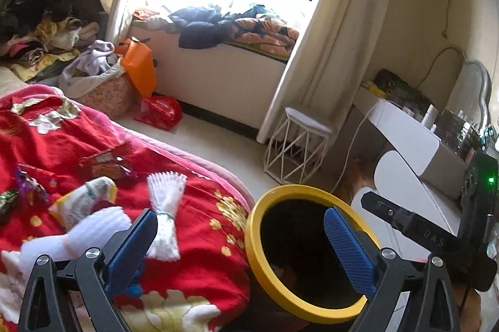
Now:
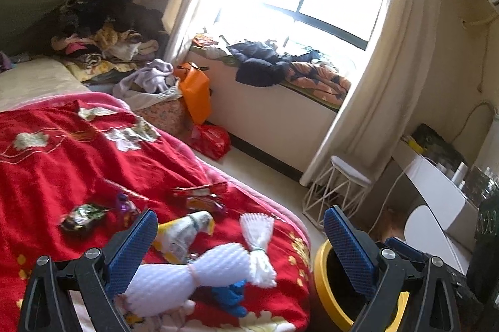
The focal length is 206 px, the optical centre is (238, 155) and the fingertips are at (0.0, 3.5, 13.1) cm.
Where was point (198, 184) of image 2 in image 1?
[107, 150]
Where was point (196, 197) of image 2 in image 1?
[102, 164]
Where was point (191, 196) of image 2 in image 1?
[97, 164]
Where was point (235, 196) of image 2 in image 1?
[146, 157]
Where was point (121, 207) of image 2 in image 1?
[22, 185]
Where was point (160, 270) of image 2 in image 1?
[41, 242]
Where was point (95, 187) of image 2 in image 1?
[15, 174]
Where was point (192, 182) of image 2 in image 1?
[100, 150]
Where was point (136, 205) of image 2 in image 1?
[39, 182]
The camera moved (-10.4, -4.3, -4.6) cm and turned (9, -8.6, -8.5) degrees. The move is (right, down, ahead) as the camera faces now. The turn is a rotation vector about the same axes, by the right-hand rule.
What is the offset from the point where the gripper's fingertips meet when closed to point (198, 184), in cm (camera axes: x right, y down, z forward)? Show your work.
In image 1: (107, 150)
Lens distortion: too large to triangulate
Estimated depth ≈ 38.1 cm
Right of the camera = (x - centre x) * depth / focal length = (198 - 238) * 38.1 / 206 = -7.4 cm
Down from the camera = (y - centre y) * depth / focal length = (184 - 155) * 38.1 / 206 = 5.4 cm
Offset = (right, down, depth) - fingertips = (-7.4, 5.4, 38.1) - (0.0, 3.5, 13.1) = (-7.4, 1.9, 25.0) cm
Between the fingers? no
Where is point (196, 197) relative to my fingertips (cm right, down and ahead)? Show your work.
In image 1: (102, 164)
Lens distortion: too large to triangulate
Estimated depth ≈ 34.6 cm
Right of the camera ≈ -7.2 cm
Down from the camera ≈ 7.2 cm
Offset = (right, down, depth) - fingertips = (-7.2, 7.2, 34.6) - (0.0, 3.5, 13.1) = (-7.2, 3.7, 21.5) cm
Between the fingers? no
